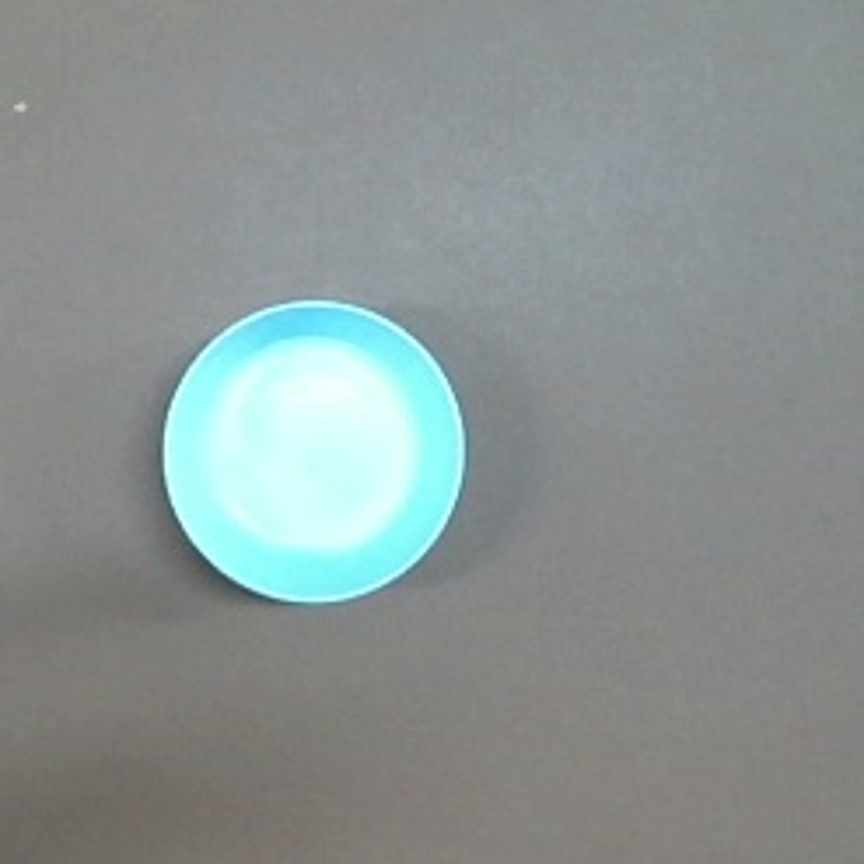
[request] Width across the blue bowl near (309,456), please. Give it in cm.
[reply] Around 12.2 centimetres across.
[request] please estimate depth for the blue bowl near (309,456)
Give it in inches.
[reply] Approximately 22.7 inches.
